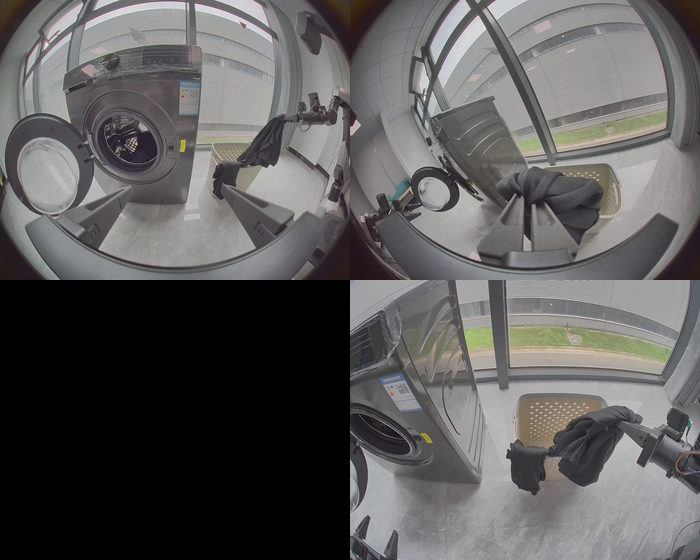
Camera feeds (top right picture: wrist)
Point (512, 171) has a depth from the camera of 59 centimetres.
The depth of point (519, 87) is 70 centimetres.
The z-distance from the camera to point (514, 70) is 64 centimetres.
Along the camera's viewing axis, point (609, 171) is 32 centimetres out.
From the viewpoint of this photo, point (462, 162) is 35 centimetres away.
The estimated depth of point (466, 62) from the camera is 85 centimetres.
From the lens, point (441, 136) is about 30 centimetres away.
